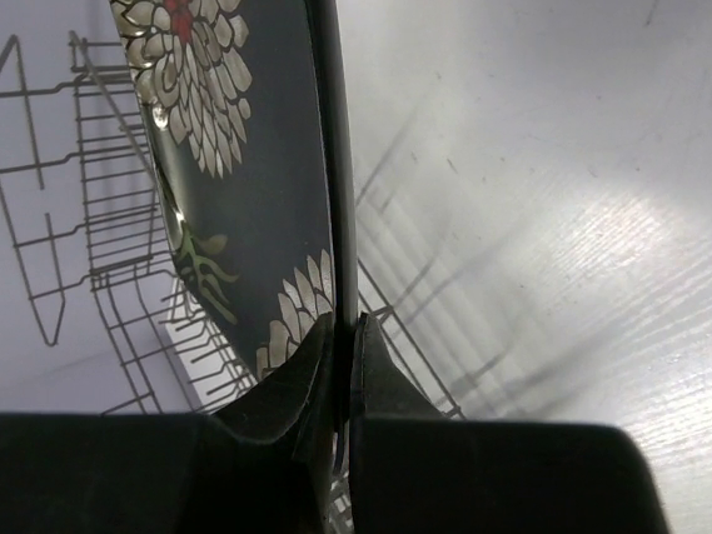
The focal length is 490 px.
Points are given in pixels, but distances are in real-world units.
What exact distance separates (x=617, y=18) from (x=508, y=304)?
7.20 inches

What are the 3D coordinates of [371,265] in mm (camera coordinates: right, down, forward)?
(14, -1, 449)

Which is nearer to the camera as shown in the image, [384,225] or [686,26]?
[686,26]

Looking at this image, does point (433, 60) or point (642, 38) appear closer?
point (642, 38)

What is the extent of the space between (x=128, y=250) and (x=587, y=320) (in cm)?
66.6

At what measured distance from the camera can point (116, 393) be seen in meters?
1.002

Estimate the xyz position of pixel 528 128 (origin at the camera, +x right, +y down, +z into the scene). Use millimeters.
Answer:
(105, -84, 294)

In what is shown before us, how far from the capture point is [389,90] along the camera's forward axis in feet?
1.229

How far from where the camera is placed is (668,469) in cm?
28.2

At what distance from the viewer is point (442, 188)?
1.180ft

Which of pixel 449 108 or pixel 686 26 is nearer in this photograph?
pixel 686 26

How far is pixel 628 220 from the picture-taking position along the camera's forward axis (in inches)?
10.36

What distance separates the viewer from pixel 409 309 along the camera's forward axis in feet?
1.389

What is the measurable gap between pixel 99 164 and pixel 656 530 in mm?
666

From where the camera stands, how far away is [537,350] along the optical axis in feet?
1.093

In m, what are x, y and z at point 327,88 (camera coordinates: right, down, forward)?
(-0.006, -0.039, 0.107)

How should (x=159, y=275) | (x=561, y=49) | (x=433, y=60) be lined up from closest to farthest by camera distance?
(x=561, y=49) → (x=433, y=60) → (x=159, y=275)

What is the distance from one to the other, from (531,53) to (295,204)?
0.651 ft

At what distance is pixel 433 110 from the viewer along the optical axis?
347 millimetres

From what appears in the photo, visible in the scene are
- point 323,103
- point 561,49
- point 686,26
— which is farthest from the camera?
point 561,49

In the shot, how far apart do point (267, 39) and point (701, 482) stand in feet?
1.034

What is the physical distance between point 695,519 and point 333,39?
0.330 metres

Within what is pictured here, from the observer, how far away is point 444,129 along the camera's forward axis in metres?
0.343
